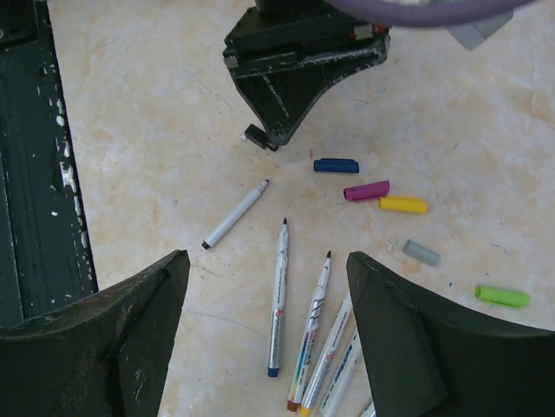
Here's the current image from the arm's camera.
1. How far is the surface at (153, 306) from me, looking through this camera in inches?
The surface at (153, 306) sits 4 in from the camera.
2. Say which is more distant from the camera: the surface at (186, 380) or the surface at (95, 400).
Seen from the camera, of the surface at (186, 380) and the surface at (95, 400) the further one is the surface at (186, 380).
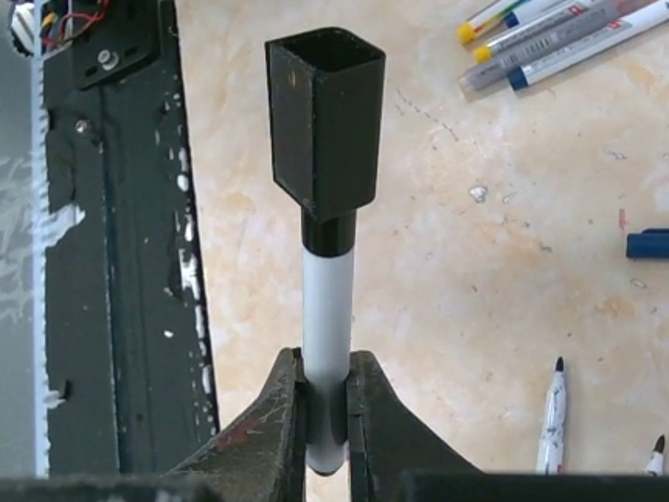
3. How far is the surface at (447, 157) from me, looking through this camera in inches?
The surface at (447, 157) sits 12 in from the camera.
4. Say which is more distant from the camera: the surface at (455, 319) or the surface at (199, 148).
Seen from the camera, of the surface at (455, 319) and the surface at (199, 148) the further one is the surface at (199, 148).
